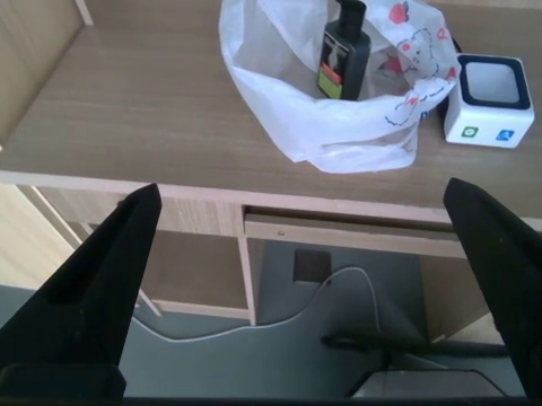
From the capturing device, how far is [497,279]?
10.1 cm

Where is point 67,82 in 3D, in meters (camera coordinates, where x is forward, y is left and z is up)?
(0.540, 0.301, 0.177)

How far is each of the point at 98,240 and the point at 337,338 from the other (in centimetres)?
101.7

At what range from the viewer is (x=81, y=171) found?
1.466 ft

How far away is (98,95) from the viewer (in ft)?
1.733

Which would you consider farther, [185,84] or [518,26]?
[518,26]

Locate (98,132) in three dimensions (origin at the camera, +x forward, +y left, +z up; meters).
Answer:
(0.486, 0.229, 0.093)

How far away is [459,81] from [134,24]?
20.50 inches

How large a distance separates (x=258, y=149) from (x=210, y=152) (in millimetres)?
60

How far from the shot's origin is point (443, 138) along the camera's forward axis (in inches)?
19.77

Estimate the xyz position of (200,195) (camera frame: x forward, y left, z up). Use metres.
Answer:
(0.450, 0.087, 0.008)

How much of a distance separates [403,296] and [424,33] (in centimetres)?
80.0

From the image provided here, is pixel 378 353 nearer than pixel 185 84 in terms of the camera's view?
No

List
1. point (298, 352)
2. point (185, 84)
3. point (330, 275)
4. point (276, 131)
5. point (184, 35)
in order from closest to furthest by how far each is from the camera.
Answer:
point (276, 131) → point (185, 84) → point (184, 35) → point (298, 352) → point (330, 275)

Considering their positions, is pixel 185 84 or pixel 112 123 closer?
pixel 112 123

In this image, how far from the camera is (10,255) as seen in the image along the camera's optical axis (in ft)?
2.648

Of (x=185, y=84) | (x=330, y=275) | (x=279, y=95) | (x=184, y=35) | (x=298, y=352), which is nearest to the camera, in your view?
(x=279, y=95)

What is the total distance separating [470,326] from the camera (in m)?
0.822

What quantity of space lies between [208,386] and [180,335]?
0.516 ft

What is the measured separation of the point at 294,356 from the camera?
99.3cm

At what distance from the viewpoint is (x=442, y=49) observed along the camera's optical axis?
0.477 m

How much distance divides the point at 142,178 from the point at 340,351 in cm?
78.4

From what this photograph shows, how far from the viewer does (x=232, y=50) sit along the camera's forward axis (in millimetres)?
394
